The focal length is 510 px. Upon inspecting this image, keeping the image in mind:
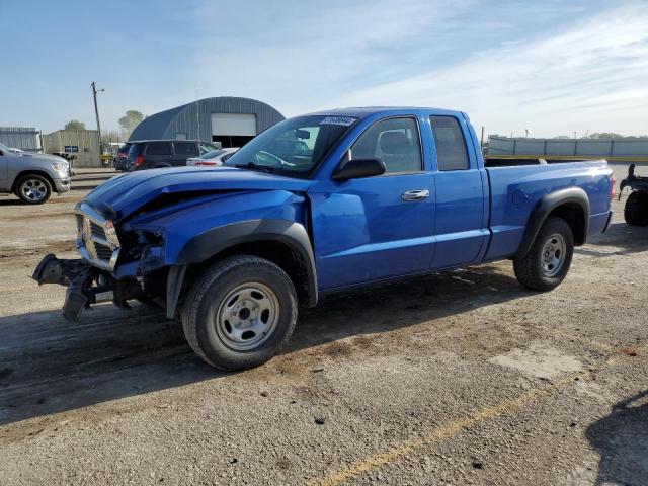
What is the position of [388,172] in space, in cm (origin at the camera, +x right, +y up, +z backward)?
(55, 60, -435)

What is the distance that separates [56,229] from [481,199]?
8220mm

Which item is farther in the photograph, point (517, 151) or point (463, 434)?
point (517, 151)

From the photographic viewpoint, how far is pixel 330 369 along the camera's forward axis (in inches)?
149

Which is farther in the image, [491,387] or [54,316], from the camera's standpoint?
[54,316]

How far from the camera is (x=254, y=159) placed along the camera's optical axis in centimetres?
470

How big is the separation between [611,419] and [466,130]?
2885mm

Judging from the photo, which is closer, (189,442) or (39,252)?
(189,442)

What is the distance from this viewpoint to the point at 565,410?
321 cm

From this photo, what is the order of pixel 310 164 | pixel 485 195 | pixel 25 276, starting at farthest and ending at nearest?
pixel 25 276
pixel 485 195
pixel 310 164

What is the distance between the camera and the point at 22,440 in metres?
2.85

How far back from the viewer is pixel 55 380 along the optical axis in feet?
11.7

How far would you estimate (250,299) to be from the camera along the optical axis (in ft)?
12.2

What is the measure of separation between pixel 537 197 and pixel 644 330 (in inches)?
62.6

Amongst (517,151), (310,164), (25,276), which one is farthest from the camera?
(517,151)

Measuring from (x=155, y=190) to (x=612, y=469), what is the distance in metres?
3.18

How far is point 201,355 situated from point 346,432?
3.91 ft

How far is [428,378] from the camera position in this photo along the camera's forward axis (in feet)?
11.9

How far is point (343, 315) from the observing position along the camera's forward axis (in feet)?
16.2

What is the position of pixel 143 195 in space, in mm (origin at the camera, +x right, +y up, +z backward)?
(-1244, 324, -3518)

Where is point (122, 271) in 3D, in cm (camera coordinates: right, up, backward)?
(-137, -20, -346)

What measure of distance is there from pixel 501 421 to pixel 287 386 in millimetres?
1394

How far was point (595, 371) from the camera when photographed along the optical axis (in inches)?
149
